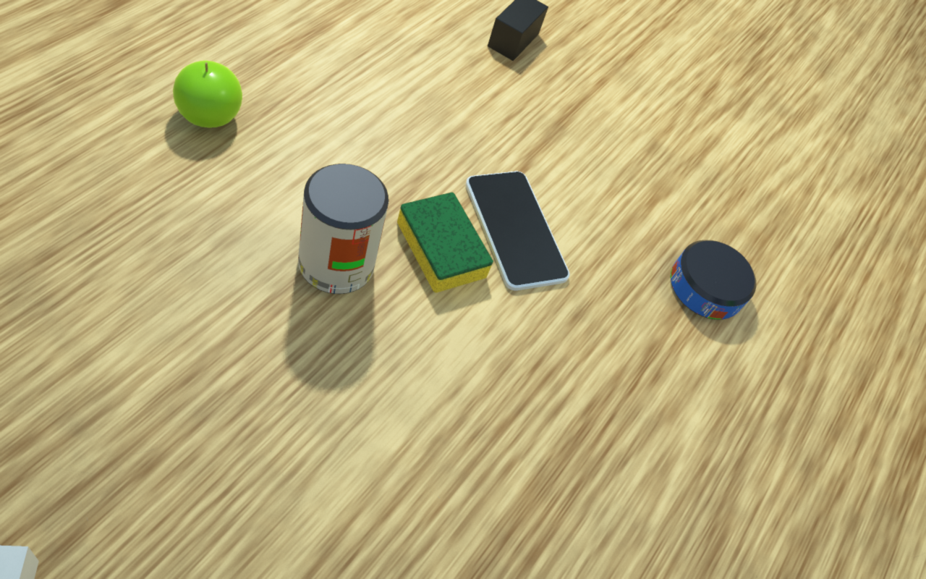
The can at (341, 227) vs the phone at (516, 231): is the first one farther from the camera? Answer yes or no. no
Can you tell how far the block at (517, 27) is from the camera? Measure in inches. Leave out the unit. 39.2
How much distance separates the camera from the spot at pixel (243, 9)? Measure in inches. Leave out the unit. 38.3
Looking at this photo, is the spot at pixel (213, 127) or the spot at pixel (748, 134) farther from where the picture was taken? spot at pixel (748, 134)
